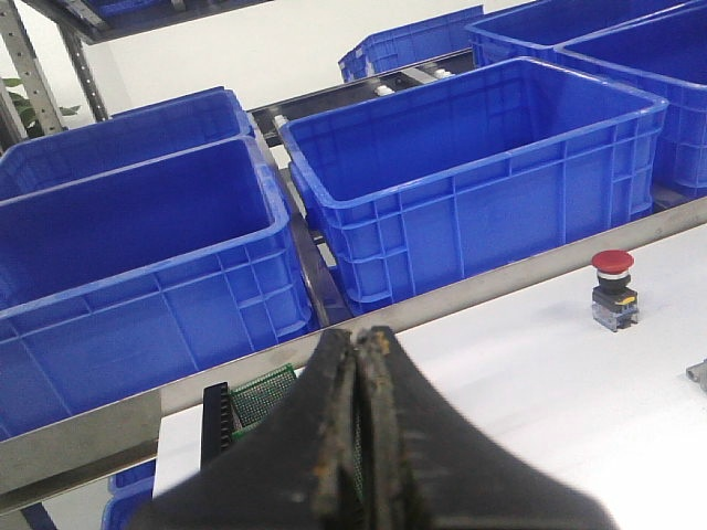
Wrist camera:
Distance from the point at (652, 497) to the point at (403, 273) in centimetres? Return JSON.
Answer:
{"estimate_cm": 32.8}
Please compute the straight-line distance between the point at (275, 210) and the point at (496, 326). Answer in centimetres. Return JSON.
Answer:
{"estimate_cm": 28.3}
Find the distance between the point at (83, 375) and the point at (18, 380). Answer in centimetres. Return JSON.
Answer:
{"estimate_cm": 6.0}
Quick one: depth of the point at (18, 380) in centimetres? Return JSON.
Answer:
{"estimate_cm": 55.7}
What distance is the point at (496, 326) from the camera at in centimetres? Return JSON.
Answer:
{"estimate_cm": 62.1}
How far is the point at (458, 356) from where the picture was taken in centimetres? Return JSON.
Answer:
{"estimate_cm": 58.8}
